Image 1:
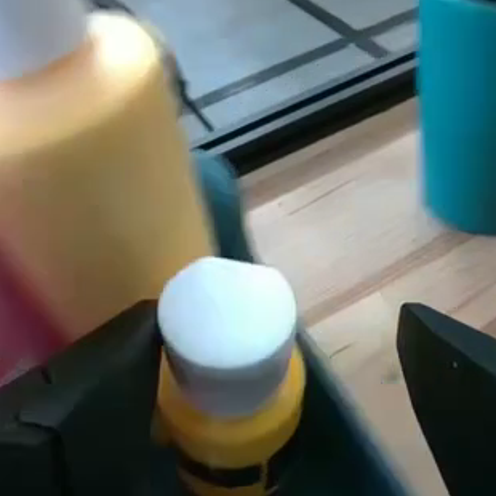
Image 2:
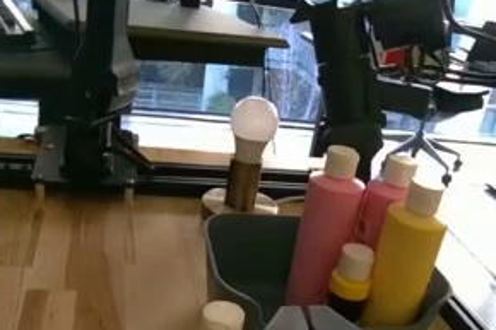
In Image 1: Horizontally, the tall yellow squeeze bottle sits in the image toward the left.
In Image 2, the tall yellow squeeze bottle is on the right.
